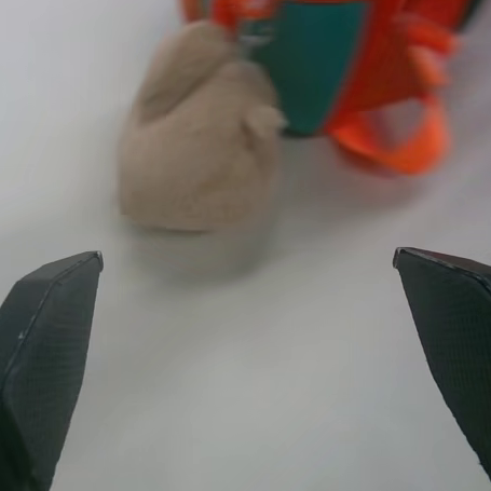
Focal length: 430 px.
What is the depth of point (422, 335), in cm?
9.2
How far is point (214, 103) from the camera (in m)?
0.179
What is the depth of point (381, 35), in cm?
18.2
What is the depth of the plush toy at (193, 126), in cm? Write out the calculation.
True size ≈ 6.8 cm
Edge pixels: (128, 119), (277, 135)
Size in the image = √((277 - 128)² + (135 - 119)²) = 150 px
Distance = focal length × true size / size in the image = 430 × 6.8 / 150 = 19.5 cm
